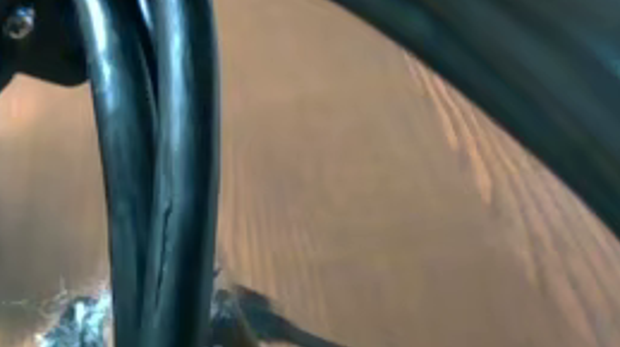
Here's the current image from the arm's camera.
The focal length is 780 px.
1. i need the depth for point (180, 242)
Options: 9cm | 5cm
9cm
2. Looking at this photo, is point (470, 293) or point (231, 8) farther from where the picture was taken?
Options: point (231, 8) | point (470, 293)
point (231, 8)
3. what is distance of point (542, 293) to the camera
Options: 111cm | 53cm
53cm
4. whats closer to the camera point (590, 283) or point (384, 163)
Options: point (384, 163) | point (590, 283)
point (590, 283)
